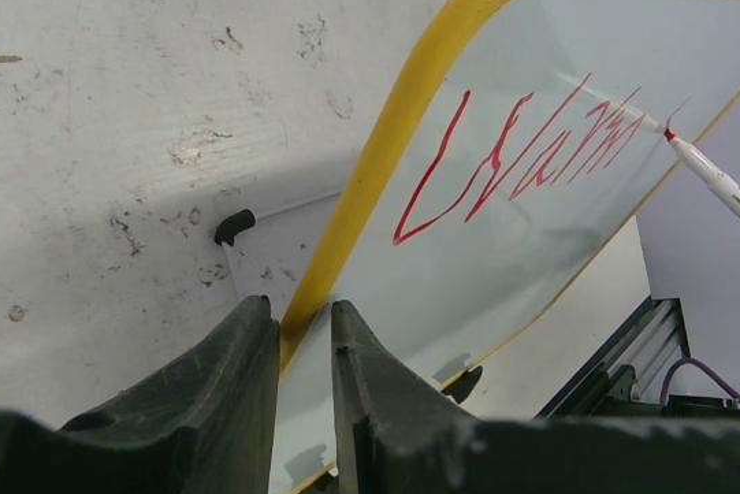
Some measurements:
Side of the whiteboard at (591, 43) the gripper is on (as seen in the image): left
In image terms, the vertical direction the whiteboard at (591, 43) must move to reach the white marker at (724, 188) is down.
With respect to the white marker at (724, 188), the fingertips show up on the left side of the frame.
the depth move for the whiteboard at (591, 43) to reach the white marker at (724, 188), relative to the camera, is farther
